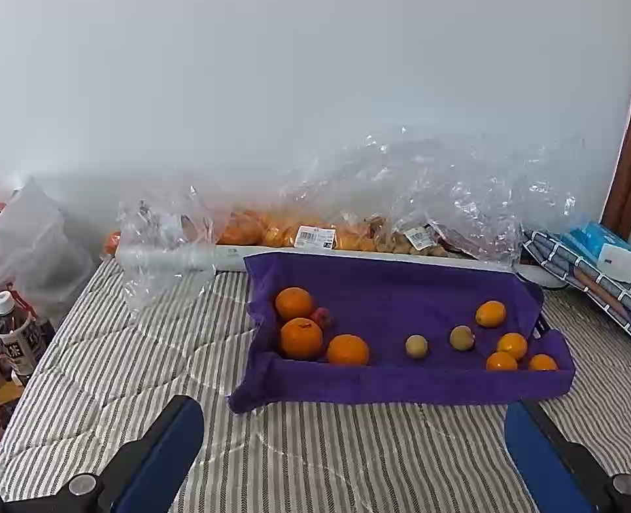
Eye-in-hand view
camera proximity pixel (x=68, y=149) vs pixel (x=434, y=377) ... pixel (x=434, y=377)
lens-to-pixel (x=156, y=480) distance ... 7.8 centimeters
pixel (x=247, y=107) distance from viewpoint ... 59.1 centimeters
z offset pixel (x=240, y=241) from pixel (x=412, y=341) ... 19.1 centimeters
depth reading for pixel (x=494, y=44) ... 55.2 centimeters
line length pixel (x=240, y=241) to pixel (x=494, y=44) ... 52.0 centimeters
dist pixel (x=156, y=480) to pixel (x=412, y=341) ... 35.0 centimeters
